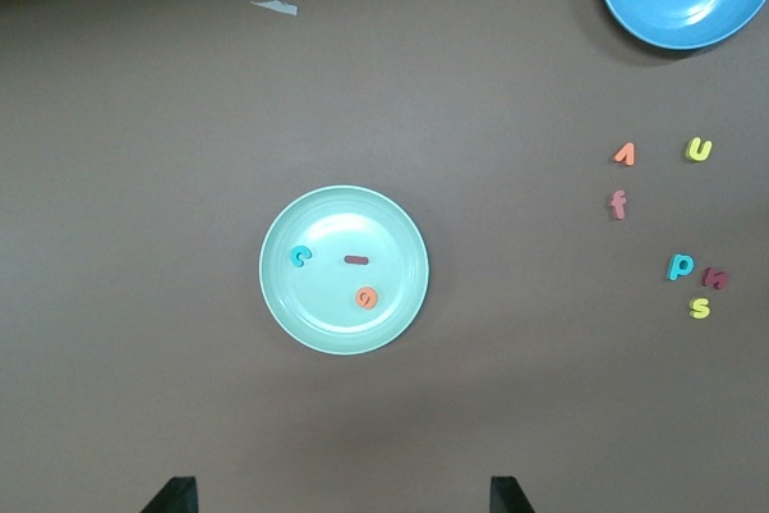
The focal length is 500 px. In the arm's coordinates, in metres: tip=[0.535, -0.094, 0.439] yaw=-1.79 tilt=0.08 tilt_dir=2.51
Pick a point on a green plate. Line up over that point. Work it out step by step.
Green plate: at (335, 324)
Where the gripper would land: (379, 294)
Error right in the picture ~ -0.054 m
Error up in the picture ~ -0.035 m
Picture right, in the arm's axes = (cos(yaw), sin(yaw)) = (cos(-1.79), sin(-1.79)) = (-0.217, -0.976)
Picture up, in the arm's axes = (-sin(yaw), cos(yaw)) = (0.976, -0.217)
Move = error right * picture right + error up * picture up = -0.054 * (-0.217, -0.976) + (-0.035) * (0.976, -0.217) = (-0.022, 0.060) m
New position = tip + move = (0.535, -0.094) + (-0.022, 0.060) = (0.513, -0.034) m
Distance to move = sqrt((-0.022)**2 + 0.060**2) = 0.064 m
Lined up before the move (within 0.02 m)? 0.064 >= 0.02, so no
